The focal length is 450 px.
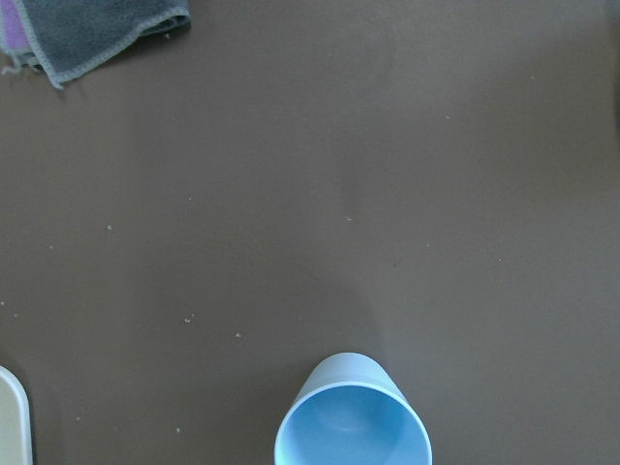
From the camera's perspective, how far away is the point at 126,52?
304mm

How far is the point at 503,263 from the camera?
0.291 meters

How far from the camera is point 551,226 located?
0.288 metres

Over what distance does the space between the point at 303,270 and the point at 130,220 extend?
0.407 ft

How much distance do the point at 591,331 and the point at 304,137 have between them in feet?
0.739

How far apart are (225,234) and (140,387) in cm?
12.2

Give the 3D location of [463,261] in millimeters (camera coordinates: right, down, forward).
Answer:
(100, 20, 293)

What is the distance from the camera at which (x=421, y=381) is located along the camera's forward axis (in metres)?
0.298

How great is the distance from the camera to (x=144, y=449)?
1.025 feet

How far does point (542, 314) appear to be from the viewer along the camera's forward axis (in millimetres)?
291

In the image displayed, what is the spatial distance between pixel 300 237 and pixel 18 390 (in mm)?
221

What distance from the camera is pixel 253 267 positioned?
0.303 m

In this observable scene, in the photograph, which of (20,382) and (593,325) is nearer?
(593,325)

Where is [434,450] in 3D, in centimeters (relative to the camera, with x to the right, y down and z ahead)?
(8.2, 14.7, 29.9)

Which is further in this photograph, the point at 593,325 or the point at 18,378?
the point at 18,378

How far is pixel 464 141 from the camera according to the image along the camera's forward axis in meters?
0.290

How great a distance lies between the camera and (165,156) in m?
0.304

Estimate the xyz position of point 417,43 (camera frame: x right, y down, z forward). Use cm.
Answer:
(6.9, -12.2, 29.0)

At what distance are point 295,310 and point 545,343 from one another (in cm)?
16.5

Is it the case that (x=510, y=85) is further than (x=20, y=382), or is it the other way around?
(x=20, y=382)

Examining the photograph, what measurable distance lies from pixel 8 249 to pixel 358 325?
0.823 ft
